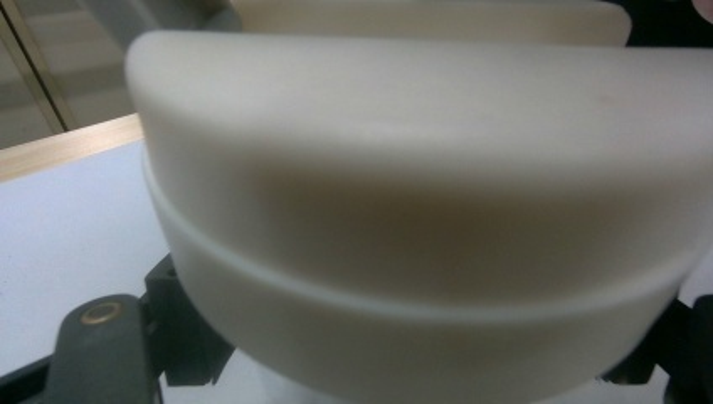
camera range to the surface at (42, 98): 107 centimeters
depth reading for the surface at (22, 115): 105 centimeters
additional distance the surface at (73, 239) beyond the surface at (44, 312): 3 centimeters
